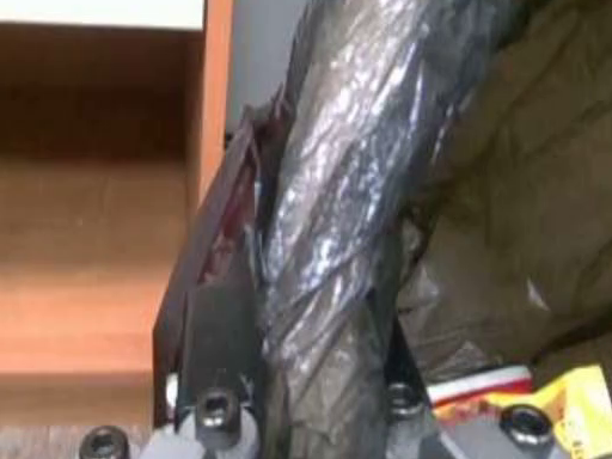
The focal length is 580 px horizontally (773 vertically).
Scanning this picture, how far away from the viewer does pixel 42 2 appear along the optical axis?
8.98 inches

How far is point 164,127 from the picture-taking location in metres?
0.61

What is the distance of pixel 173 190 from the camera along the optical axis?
1.838ft

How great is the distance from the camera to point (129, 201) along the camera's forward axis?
54.0cm

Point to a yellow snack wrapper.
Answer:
(583, 408)

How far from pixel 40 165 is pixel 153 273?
157 millimetres

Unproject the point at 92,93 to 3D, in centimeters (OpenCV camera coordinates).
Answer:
(-23.4, -11.1, 62.6)

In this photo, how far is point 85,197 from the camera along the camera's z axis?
0.53 m

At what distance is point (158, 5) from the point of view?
237 millimetres

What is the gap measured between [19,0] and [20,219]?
1.029 feet

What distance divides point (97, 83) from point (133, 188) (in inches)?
5.35

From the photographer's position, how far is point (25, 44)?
592 millimetres

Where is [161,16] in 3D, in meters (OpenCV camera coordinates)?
(-0.059, -0.066, 0.239)

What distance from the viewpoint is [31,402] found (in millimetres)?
448
